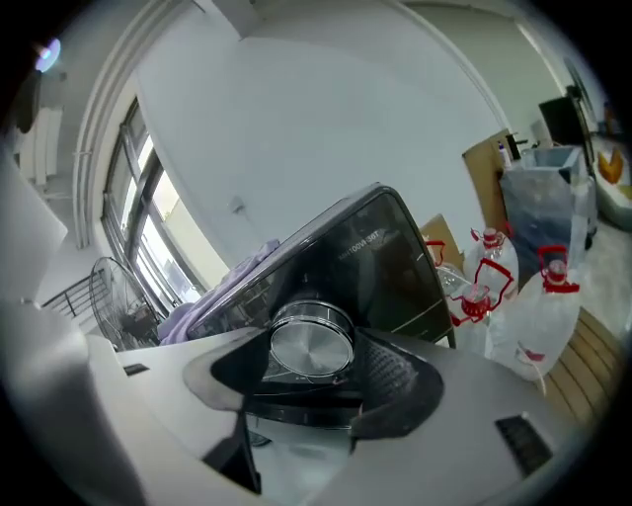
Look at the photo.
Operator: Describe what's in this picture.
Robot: A wrist-camera fisheye view of a gripper at a silver knob on a dark glossy appliance, with a window and a fan on the left and clear red-handled jugs on the right.
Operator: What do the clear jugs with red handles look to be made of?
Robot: They look like they're made of clear plastic.
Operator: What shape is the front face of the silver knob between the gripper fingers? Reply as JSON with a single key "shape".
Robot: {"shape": "round"}
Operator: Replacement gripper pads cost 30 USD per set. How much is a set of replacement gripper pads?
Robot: 30 USD per set
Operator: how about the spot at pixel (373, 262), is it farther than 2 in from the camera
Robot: yes
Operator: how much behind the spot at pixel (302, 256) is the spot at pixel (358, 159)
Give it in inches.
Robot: The gap is 22.8 in.
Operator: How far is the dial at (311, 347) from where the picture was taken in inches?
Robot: The depth is 3.3 in.
